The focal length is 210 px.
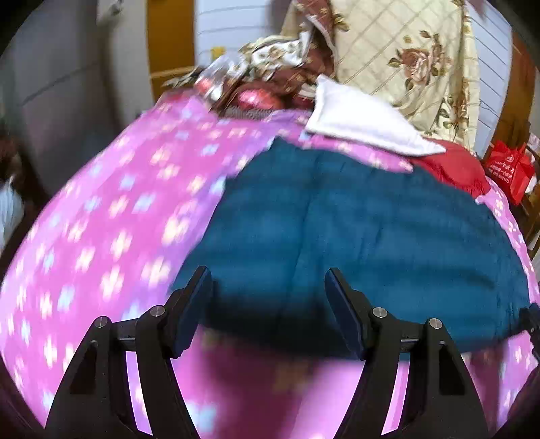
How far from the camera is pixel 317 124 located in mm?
496

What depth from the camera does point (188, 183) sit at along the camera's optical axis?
1.151 feet

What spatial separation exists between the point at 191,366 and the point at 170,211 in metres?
0.23

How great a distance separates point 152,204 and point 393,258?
0.35 metres

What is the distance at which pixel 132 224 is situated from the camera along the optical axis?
28.1 centimetres

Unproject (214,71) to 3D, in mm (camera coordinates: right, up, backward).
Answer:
(-207, 584, -639)

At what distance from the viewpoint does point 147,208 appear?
305 millimetres

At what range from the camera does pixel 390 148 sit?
0.48m

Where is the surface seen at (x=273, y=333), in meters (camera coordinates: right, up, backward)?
(0.005, -0.083, -0.138)

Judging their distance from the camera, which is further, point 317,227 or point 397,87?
point 397,87

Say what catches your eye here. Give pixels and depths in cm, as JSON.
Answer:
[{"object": "teal quilted puffer jacket", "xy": [353, 236], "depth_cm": 17.9}]

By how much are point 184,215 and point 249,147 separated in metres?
0.23

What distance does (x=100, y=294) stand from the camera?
0.20 m

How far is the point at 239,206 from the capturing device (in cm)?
19.7

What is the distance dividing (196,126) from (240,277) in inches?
20.85

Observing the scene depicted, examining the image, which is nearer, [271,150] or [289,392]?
[289,392]

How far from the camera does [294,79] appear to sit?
607mm

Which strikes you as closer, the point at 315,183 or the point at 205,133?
the point at 315,183
